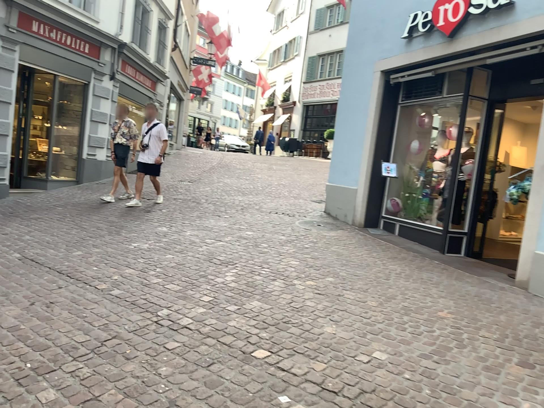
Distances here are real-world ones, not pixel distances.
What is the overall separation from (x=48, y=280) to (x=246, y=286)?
1.72 m

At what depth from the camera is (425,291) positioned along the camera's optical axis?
414 centimetres

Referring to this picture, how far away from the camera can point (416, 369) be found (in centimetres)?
262

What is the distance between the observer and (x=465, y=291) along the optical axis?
166 inches

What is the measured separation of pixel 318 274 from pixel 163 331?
1904mm

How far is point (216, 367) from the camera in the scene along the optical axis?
8.39 feet

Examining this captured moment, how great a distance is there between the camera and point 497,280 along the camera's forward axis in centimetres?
473

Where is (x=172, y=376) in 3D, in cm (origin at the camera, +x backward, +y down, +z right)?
(-245, 93, -52)

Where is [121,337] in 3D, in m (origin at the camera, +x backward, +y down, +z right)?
(-2.89, 0.85, -0.93)

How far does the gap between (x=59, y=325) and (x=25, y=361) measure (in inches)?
19.4

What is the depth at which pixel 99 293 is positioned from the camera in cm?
368

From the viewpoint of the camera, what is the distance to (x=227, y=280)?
13.5 ft

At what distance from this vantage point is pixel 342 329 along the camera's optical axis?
3.16 m

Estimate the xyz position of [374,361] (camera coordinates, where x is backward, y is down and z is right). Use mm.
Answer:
(-2703, 935, 633)

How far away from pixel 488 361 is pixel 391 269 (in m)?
2.04

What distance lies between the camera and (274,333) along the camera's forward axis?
3033mm

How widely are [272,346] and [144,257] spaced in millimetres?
2413
